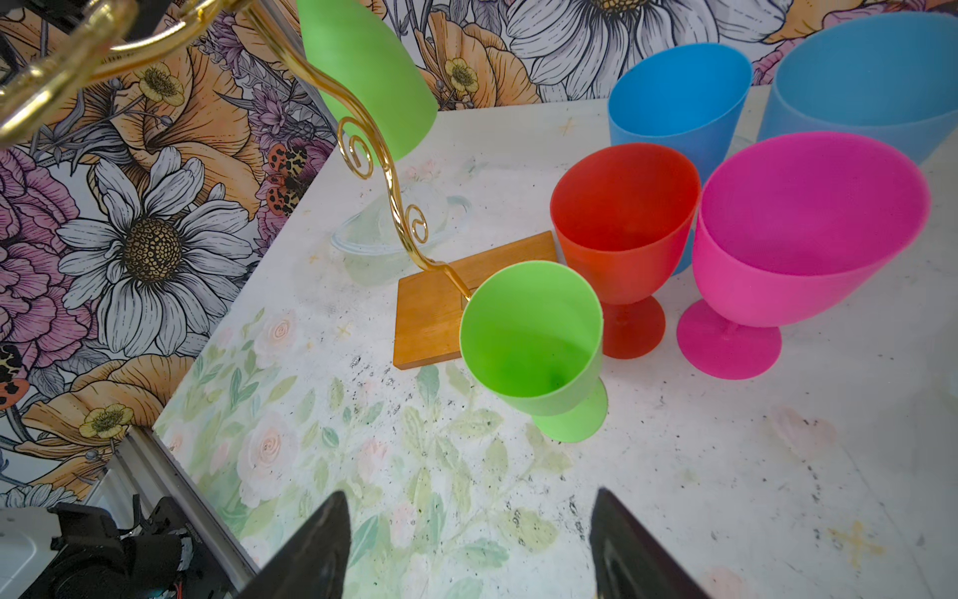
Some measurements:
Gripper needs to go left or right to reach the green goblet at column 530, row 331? right
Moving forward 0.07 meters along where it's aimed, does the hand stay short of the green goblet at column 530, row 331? yep
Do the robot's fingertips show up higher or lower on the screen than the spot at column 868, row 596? higher
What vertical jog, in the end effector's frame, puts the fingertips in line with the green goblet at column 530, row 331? down 0.038 meters
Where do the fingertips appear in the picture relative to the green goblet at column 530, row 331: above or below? below
